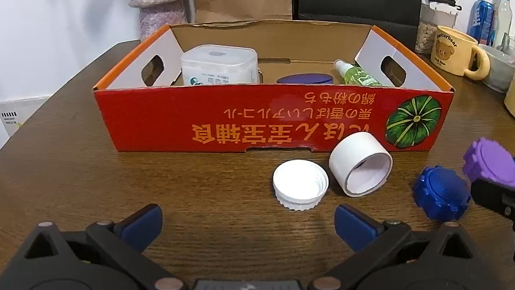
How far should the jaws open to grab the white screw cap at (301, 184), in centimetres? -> Approx. 4.2 centimetres.
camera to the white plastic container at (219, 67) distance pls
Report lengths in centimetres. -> Approx. 20.9 centimetres.
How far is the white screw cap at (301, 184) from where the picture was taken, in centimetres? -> Approx. 19.4 centimetres.
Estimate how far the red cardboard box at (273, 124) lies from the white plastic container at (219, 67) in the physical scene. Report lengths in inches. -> Approx. 2.5 inches.
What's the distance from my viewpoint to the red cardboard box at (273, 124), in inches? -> Approx. 8.9 inches.
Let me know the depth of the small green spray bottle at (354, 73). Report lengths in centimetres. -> Approx. 31.8 centimetres.
